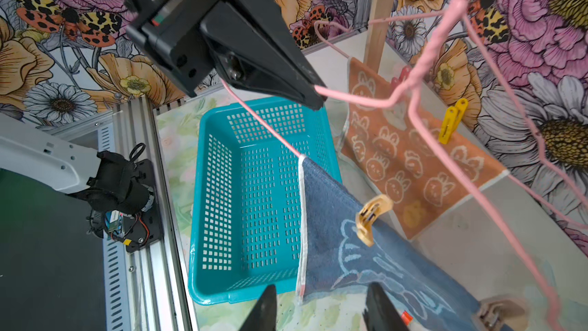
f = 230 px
1. How far would my fingertips travel in a straight line to get to the clothespin at x=454, y=113? Report lengths in m. Return JSON.
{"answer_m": 0.249}
